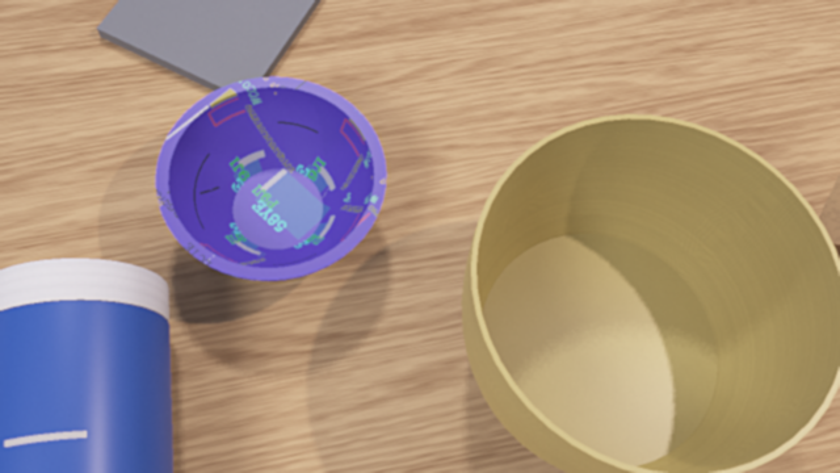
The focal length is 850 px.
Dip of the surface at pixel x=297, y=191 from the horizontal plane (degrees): 0 deg
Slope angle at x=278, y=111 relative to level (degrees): 60 deg
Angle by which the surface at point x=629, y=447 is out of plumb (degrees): 90 deg
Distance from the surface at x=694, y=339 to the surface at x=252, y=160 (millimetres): 209 mm
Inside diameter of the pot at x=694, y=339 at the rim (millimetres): 129 mm
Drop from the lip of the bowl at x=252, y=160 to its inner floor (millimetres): 33 mm
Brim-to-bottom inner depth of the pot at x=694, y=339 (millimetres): 78 mm
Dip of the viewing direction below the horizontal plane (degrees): 66 deg
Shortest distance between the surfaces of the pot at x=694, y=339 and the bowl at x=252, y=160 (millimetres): 42 mm
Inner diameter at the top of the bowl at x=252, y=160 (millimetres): 83 mm
